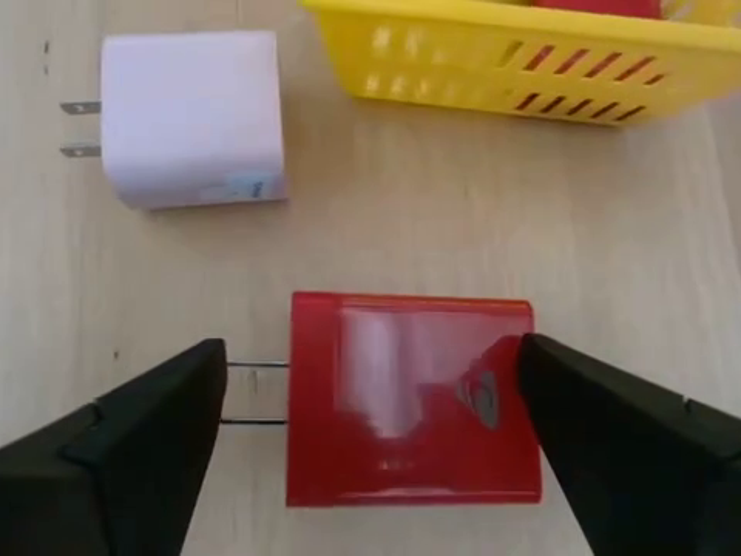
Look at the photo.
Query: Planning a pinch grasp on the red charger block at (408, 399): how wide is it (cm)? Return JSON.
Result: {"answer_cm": 4.8}
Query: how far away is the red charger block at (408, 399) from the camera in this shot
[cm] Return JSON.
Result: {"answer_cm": 10.3}
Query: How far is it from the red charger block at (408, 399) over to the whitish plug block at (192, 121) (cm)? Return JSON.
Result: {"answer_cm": 7.7}
